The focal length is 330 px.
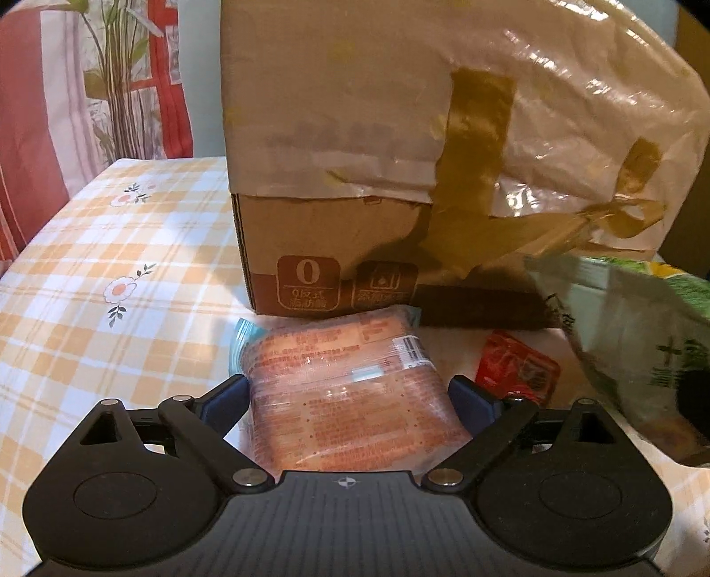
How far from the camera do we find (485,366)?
19.5 cm

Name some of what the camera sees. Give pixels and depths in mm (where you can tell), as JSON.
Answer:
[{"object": "pink clear-wrapped snack pack", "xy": [346, 355]}, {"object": "tall cardboard box", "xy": [355, 133], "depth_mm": 127}, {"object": "checked tablecloth", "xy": [111, 266], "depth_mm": 237}, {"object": "small red packet", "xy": [515, 369], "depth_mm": 191}]

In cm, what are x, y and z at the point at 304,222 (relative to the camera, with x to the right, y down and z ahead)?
(-2.1, -3.8, 16.1)

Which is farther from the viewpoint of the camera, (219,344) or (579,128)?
(219,344)

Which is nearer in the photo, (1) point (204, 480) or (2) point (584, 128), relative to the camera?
(1) point (204, 480)

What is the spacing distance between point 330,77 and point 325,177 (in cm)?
4.7

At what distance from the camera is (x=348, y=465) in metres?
0.114

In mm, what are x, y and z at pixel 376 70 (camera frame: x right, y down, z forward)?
(12, -89, 107)

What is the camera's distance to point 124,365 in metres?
0.175

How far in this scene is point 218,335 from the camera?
0.200 metres

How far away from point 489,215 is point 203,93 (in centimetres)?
101.6

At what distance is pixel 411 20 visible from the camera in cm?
9.0

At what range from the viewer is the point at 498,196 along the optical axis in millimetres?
141

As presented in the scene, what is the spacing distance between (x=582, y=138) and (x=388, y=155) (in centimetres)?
9.9

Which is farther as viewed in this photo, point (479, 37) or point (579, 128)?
point (579, 128)

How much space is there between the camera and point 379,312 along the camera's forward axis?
0.168 metres

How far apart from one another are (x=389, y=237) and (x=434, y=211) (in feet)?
0.087

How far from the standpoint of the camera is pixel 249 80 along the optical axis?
0.110m
